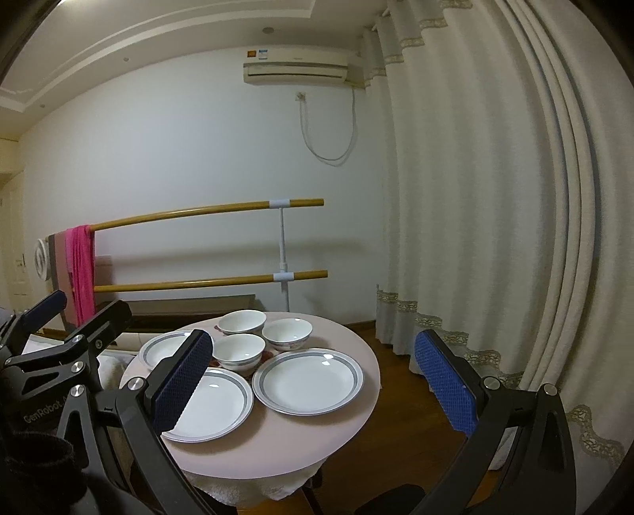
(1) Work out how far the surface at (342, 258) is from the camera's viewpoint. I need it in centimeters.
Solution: 195.7 centimeters.
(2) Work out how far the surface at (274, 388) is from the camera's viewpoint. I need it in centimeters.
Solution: 40.7 centimeters.
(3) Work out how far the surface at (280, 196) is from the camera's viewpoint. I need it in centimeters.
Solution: 178.9 centimeters.
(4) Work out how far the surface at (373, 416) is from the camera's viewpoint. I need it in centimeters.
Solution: 106.1 centimeters.
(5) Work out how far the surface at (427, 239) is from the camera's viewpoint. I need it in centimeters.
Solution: 117.6 centimeters.
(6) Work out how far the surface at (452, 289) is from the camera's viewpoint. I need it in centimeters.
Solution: 100.2 centimeters.
